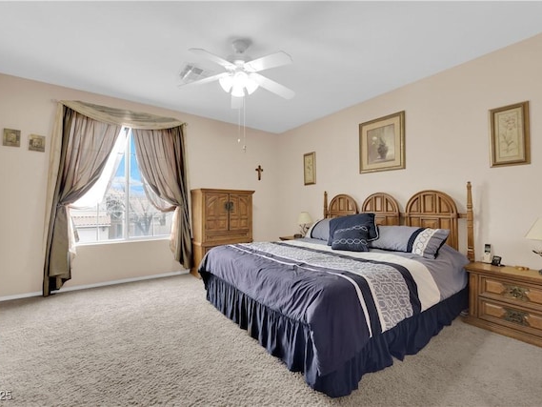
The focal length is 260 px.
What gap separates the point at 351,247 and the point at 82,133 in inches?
150

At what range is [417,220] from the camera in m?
3.32

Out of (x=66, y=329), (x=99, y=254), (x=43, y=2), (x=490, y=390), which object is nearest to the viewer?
(x=490, y=390)

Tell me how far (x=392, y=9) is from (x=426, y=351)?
2735 millimetres

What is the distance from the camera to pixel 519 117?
2589mm

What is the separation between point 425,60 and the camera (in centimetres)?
288

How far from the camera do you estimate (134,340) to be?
224 centimetres

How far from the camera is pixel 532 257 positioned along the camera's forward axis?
251cm

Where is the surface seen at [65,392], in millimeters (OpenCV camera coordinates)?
(-1299, 1189, 1609)

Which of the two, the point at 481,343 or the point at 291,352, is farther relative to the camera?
the point at 481,343

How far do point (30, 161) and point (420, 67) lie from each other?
484cm

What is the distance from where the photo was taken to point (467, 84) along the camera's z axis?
9.65 ft

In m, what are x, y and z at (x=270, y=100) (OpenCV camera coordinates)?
(-0.02, -1.54, 3.92)

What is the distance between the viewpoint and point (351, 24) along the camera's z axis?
2299mm

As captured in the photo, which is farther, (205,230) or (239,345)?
(205,230)

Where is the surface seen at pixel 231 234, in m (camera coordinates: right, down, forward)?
(-0.67, 0.52, 4.42)

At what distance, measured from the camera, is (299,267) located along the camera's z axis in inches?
85.9

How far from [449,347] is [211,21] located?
10.9 feet

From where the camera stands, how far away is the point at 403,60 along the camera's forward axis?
9.42 feet

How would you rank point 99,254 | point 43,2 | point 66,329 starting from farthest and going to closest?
point 99,254 → point 66,329 → point 43,2

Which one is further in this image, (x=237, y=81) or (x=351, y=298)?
(x=237, y=81)

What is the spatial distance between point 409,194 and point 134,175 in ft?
13.1

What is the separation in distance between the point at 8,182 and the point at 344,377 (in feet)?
13.6
